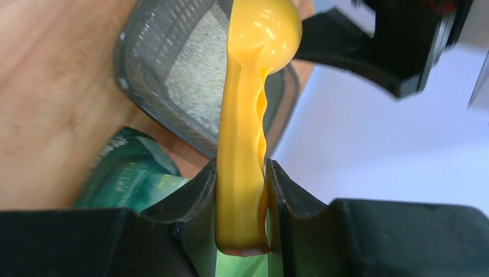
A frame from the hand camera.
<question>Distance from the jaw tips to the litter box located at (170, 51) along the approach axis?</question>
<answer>Still 21.2 cm.</answer>
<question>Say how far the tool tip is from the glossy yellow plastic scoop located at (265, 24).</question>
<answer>approx 9.0 cm</answer>
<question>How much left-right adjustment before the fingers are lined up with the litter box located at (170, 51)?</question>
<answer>It comes to 8.9 cm to the left.</answer>
